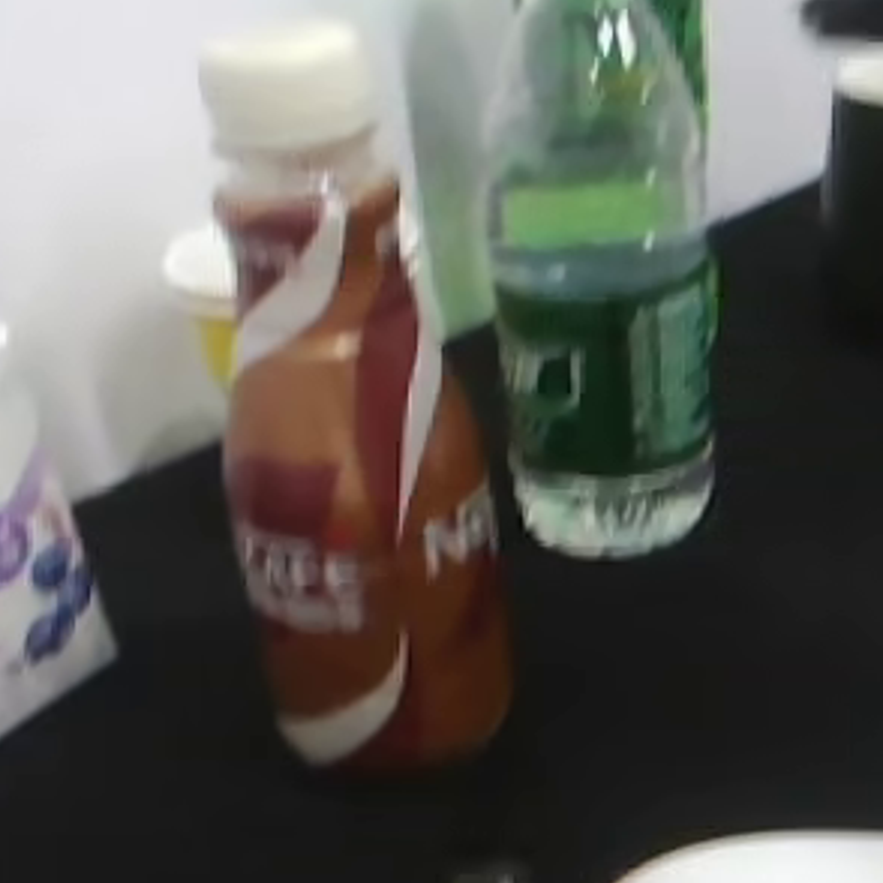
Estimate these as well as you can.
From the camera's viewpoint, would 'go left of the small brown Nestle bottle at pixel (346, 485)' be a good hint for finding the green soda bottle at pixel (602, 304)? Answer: No.
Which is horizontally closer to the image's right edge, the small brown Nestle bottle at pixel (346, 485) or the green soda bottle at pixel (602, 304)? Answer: The green soda bottle.
